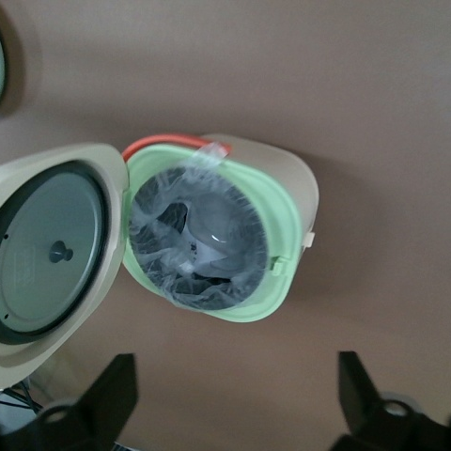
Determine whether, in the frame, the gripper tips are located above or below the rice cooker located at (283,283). below
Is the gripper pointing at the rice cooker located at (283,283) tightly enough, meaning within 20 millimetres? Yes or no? no
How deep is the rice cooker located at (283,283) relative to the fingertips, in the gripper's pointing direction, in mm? roughly 169 millimetres
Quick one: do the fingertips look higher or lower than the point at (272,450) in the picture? higher
